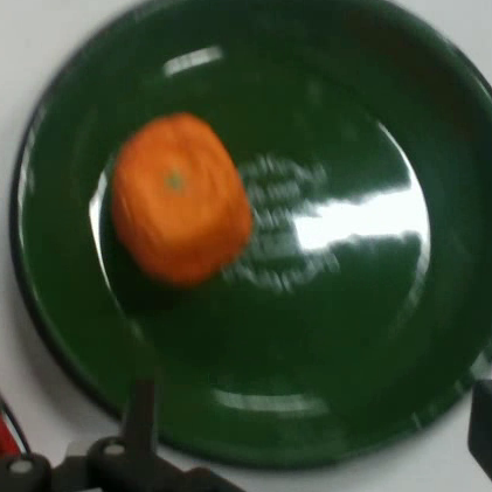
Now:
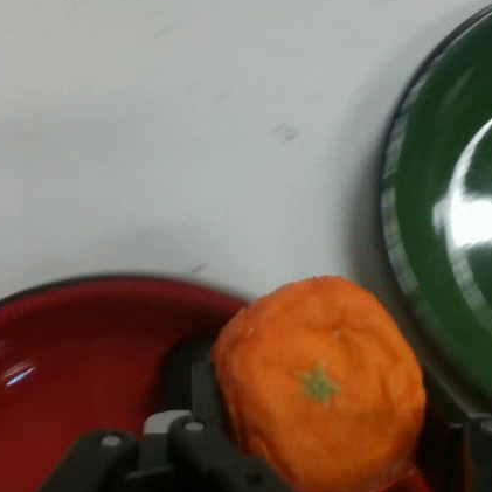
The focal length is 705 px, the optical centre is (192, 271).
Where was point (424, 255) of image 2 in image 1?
[68, 251]
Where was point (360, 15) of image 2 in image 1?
[34, 22]
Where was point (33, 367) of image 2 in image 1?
out of view
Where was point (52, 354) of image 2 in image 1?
out of view
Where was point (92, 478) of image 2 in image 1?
on the gripper
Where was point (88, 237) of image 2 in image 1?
out of view
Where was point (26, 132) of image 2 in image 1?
out of view
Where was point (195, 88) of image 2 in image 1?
out of view
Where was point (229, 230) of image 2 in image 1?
out of view
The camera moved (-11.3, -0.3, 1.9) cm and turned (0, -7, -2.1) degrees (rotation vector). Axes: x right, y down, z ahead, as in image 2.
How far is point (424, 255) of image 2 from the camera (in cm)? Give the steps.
Same point in image 1: (68, 251)
Lens distortion: small
With the camera's turn undone = (68, 251) rotated by (0, 7, 2.1) degrees = (156, 248)
Shift in x = 156 - 424 = -268 px
Pixels from centre = 156 - 192 = -36 px
Depth = (focal length * move right - pixels from centre * move ahead) / shift = (705 * (-11.3) - (-36) * 1.9) / (-268) = (-7966.5 - (-68.4)) / (-268) = -7898.1 / (-268) = 29.5 cm
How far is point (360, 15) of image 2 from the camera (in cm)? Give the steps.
Same point in image 1: (34, 22)
Lens distortion: small
With the camera's turn undone = (34, 22) rotated by (0, 7, 2.1) degrees = (131, 23)
Shift in x = 131 - 360 = -229 px
Pixels from centre = 131 - 192 = -61 px
Depth = (focal length * move right - pixels from centre * move ahead) / shift = (705 * (-11.3) - (-61) * 1.9) / (-229) = (-7966.5 - (-115.9)) / (-229) = -7850.6 / (-229) = 34.3 cm
